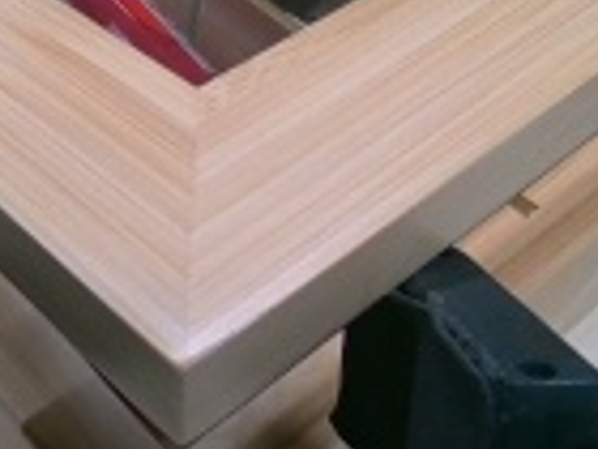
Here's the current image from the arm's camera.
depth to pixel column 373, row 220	8.5 cm
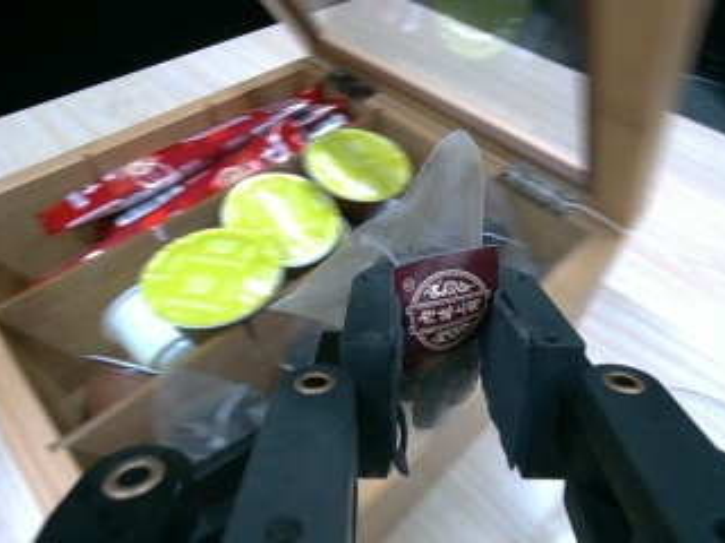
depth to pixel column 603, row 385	6.7 cm
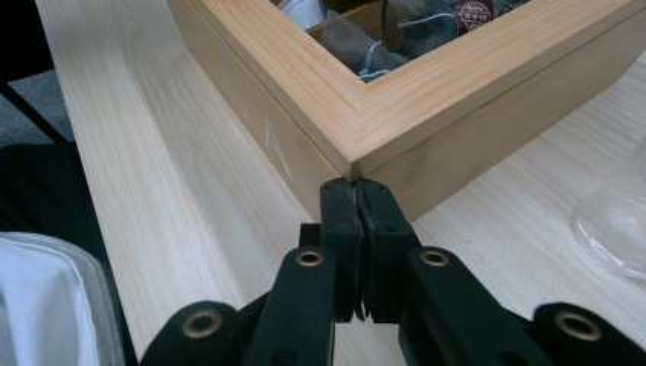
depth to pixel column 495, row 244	16.8 cm
